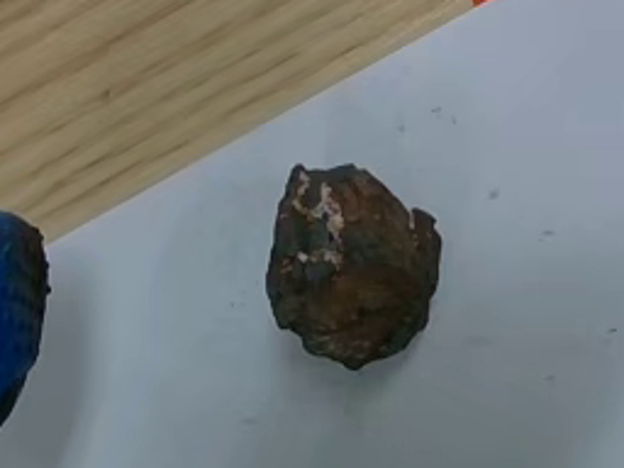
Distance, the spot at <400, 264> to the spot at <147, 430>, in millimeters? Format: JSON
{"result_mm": 48}
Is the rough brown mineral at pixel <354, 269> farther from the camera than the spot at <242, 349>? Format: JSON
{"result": false}
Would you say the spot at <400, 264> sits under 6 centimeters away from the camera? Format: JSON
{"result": false}
